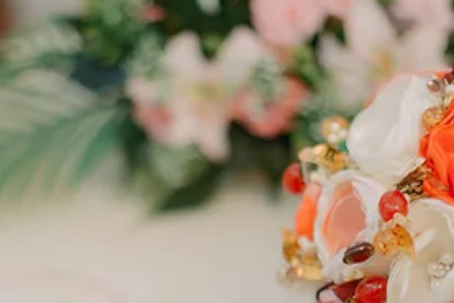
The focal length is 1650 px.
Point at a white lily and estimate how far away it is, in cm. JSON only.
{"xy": [197, 92], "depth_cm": 110.8}
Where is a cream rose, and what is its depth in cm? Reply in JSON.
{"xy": [436, 271], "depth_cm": 75.0}
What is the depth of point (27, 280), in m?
1.092
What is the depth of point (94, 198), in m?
1.214
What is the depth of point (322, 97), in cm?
108.1
